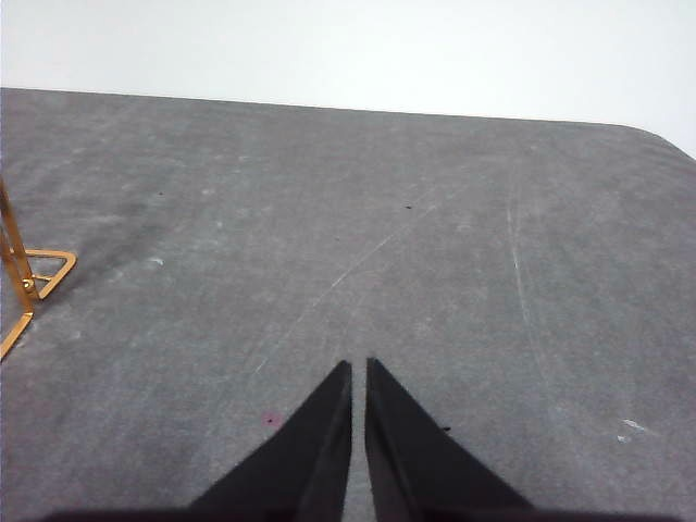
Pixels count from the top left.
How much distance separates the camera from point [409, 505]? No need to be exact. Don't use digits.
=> Seven centimetres.
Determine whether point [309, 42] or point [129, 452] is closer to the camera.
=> Point [129, 452].
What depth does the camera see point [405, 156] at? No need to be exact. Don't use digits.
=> Fifty-three centimetres.
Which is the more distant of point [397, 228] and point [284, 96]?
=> Point [284, 96].
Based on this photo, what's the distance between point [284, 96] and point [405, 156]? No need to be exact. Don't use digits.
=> Twenty centimetres.
